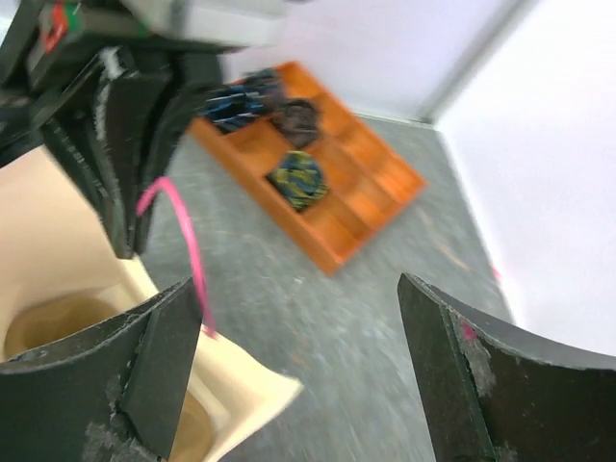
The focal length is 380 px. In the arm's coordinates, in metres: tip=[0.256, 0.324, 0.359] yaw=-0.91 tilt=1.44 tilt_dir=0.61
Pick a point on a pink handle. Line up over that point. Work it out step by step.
Pink handle: pixel (146, 197)
Going straight down, the gripper lands at: (194, 406)
Gap right in the picture ~ -0.067 m
Gap up in the picture ~ 0.055 m
Picture right, in the arm's axes = (cos(yaw), sin(yaw)) = (cos(-0.91), sin(-0.91)) = (0.614, -0.790)
Picture up, in the arm's axes = (-sin(yaw), cos(yaw)) = (0.790, 0.614)
Move = gap right * picture right + gap up * picture up = -0.067 * (0.614, -0.790) + 0.055 * (0.790, 0.614) = (0.002, 0.087) m
Goal = tip + move = (0.256, 0.324) + (0.002, 0.087) = (0.258, 0.411) m
Length of the move = sqrt(0.002**2 + 0.087**2) = 0.087 m
Lined up before the move (within 0.02 m)? 0.087 >= 0.02, so no
